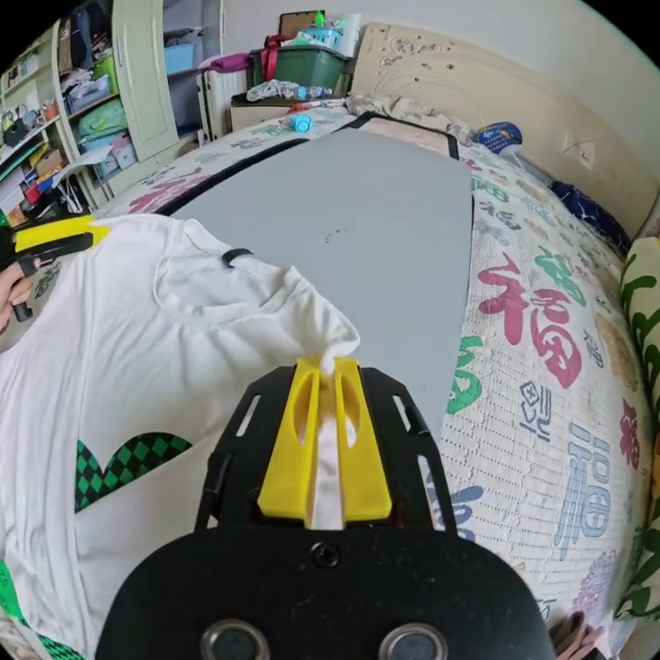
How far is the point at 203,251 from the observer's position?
1.056 ft

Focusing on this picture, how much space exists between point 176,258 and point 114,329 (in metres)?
0.130

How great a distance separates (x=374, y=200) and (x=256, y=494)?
19.95 inches

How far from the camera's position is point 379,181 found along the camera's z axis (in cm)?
51.1

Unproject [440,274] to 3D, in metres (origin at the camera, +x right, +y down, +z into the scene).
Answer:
(0.162, -0.085, 0.342)

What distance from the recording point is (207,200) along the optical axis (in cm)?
42.8

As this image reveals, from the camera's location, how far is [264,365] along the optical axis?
0.230 m

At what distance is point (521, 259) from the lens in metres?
0.423

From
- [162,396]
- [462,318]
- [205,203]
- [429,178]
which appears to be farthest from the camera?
[429,178]

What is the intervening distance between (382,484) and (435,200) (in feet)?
1.949

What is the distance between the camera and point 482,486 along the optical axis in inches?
7.50

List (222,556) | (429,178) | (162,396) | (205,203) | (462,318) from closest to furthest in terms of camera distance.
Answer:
(222,556) < (162,396) < (462,318) < (205,203) < (429,178)

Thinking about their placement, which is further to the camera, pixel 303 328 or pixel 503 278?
pixel 503 278

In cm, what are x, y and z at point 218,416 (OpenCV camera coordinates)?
(-10.2, 7.6, 20.2)

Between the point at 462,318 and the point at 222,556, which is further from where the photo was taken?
the point at 462,318

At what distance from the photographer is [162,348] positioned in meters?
0.235

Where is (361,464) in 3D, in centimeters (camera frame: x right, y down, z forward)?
(1.0, 3.9, 6.6)

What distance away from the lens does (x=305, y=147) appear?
2.083ft

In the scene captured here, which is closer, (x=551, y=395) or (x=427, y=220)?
(x=551, y=395)

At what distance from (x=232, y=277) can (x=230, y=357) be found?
0.111 m

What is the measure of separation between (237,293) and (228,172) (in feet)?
1.414

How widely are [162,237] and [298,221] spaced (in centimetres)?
21.7

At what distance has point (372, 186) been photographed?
489 mm
